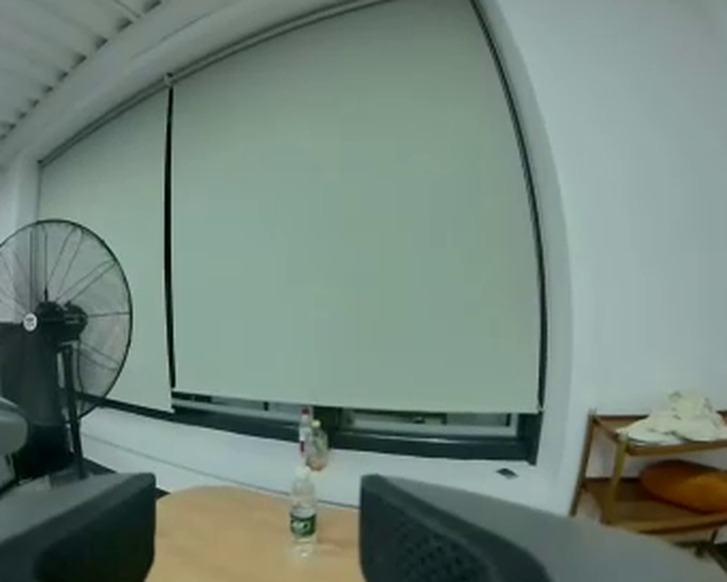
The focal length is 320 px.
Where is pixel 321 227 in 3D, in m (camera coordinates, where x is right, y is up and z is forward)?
(-0.178, 0.284, 1.463)

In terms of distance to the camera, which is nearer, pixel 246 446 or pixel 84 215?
pixel 246 446

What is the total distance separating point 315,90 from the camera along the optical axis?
1493 mm

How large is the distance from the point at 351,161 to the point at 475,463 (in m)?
1.417

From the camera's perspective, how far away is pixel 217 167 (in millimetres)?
1570

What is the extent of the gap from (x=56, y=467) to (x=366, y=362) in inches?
89.37

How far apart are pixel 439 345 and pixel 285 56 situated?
1615 millimetres

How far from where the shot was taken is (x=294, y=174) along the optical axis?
1.495 m

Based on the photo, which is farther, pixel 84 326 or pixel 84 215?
pixel 84 215

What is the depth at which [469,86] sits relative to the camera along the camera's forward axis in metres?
1.377

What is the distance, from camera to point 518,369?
1309 millimetres

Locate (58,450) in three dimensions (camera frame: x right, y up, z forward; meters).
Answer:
(-2.058, -1.146, 1.451)

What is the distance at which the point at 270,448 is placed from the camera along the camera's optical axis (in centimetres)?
145.8

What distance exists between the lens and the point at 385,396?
4.538ft

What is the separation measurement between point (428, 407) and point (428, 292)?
47.1 cm

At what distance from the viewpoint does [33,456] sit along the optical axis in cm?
124.6

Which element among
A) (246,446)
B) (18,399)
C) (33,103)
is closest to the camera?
(18,399)

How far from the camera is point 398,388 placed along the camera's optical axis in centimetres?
137.8

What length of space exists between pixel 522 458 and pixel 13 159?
14.606 ft

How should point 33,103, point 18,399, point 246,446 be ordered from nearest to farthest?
point 18,399 → point 246,446 → point 33,103

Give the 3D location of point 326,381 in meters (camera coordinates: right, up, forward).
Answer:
(-0.155, -0.405, 1.428)

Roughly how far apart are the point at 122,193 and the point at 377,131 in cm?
163.3

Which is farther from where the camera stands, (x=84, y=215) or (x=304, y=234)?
(x=84, y=215)
